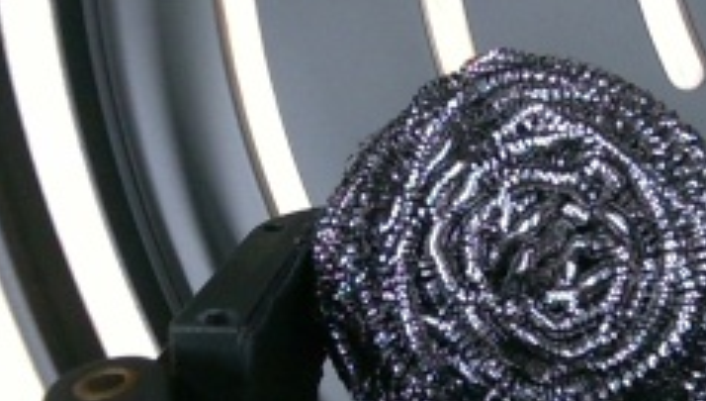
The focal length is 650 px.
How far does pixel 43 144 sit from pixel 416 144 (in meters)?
0.098

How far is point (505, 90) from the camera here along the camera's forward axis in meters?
0.077

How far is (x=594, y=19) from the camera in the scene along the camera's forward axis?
119 mm

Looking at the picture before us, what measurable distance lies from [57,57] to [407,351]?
4.16 inches

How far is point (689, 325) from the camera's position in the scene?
0.074m

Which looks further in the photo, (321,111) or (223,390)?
(321,111)

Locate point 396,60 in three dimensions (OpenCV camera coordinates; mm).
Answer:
(9, -27, 128)

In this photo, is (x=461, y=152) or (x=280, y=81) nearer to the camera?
(x=461, y=152)

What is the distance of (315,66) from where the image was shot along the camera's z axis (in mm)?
131

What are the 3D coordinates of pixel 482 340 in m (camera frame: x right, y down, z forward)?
(0.016, 0.017, 0.077)

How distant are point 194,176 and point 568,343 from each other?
86 mm

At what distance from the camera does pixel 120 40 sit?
0.139 meters

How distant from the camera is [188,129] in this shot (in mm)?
136

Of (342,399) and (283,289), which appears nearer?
(283,289)

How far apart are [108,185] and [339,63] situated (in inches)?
2.12

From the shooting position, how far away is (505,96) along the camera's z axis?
77 mm

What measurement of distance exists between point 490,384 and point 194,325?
35mm

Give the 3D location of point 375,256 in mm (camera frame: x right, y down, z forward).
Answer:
(3, 7, 80)

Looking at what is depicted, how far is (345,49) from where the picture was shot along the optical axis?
0.426ft

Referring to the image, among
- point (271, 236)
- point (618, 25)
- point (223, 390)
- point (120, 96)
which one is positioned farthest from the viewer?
point (120, 96)

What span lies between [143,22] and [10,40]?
30 millimetres

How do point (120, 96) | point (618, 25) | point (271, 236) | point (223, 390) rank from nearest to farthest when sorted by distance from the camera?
point (223, 390) < point (271, 236) < point (618, 25) < point (120, 96)

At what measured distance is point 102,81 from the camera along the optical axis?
13.8 cm
